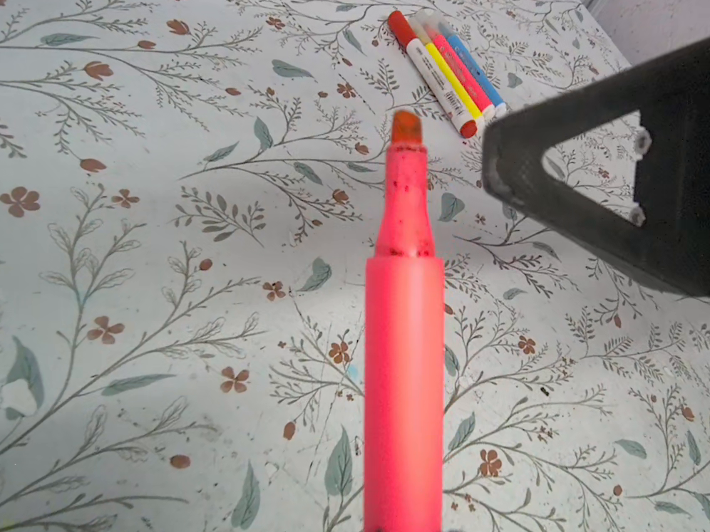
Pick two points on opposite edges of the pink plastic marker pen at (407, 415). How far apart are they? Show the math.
Physical span ≈ 1.4 cm
Opposite edges: (364, 415), (441, 415)
Apparent span = 441 - 364 = 77 px
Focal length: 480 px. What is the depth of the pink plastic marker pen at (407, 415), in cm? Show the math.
Distance = focal length * physical span / apparent span = 480 * 1.4 / 77 = 8.7 cm
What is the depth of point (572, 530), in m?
0.274
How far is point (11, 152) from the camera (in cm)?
25.1
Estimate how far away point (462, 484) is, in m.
0.261
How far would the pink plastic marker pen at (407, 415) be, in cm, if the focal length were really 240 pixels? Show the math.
Distance = focal length * physical span / apparent span = 240 * 1.4 / 77 = 4.4 cm
